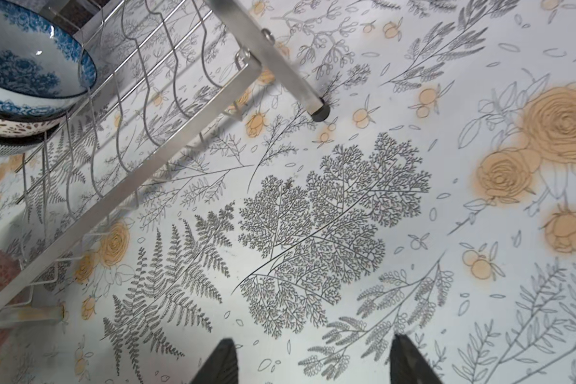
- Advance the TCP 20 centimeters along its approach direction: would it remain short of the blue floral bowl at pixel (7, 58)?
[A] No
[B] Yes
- B
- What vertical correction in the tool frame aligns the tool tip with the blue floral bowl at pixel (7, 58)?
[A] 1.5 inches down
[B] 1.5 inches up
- B
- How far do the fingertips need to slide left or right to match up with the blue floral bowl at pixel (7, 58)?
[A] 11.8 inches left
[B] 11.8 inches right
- A
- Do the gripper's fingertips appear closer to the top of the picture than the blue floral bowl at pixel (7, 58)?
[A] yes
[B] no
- B
